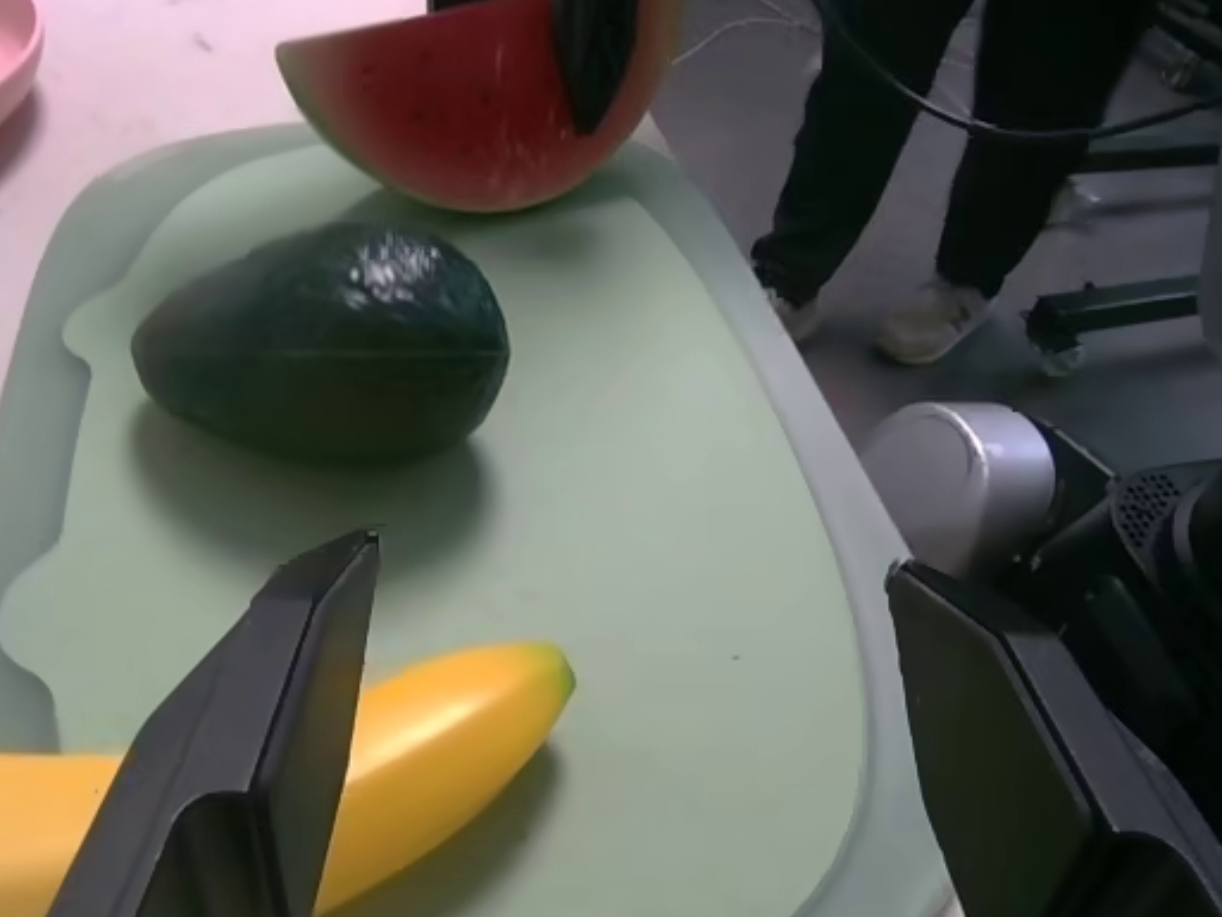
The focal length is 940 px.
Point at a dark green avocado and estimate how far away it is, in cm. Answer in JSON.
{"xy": [351, 341], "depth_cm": 19.3}
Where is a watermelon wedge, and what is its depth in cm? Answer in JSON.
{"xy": [446, 103], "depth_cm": 28.0}
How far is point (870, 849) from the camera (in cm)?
17.4
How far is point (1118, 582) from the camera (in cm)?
31.8
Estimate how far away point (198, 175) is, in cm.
32.0
